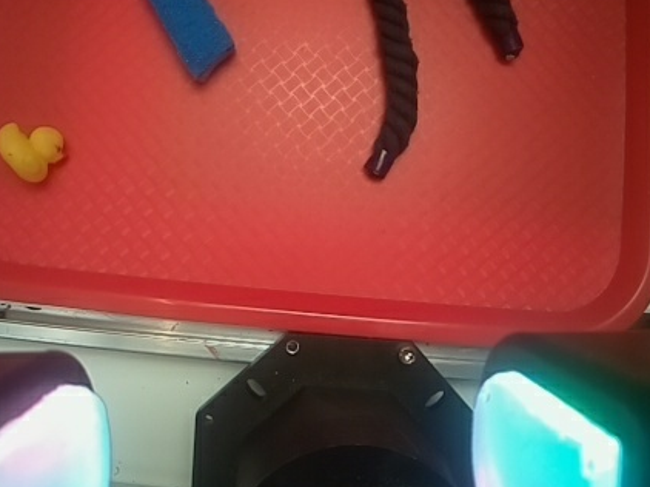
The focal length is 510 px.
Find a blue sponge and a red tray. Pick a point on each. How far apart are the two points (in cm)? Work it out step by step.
Blue sponge: at (188, 14), depth ≈ 27.0 cm
Red tray: at (301, 278), depth ≈ 28.2 cm
Offset across the image ≈ 15.5 cm
Depth offset = 28.2 − 27.0 = 1.2 cm
Total distance = √(offset across the image² + depth offset²) = √(15.5² + 1.2²) = 15.5 cm
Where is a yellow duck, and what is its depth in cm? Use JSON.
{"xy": [30, 153], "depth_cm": 26.6}
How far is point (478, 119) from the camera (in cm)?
28.7
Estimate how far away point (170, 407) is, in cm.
28.1
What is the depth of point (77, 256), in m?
0.284
